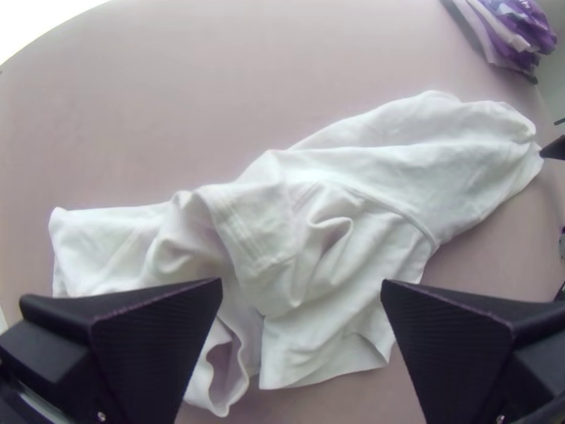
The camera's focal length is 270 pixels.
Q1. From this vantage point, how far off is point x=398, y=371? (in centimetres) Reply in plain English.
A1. Point x=398, y=371 is at a depth of 23.2 centimetres.

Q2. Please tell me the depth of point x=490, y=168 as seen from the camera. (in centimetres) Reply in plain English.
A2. Point x=490, y=168 sits 25.5 centimetres from the camera.

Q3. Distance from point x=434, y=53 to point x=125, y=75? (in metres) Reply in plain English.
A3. Straight-line distance, point x=125, y=75 to point x=434, y=53: 0.445 metres.

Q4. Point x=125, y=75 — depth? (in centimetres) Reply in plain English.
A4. Point x=125, y=75 sits 22.9 centimetres from the camera.

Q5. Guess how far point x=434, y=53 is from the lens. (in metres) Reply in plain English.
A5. From the viewpoint of this photo, point x=434, y=53 is 0.338 metres away.

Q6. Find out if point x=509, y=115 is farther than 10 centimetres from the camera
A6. yes

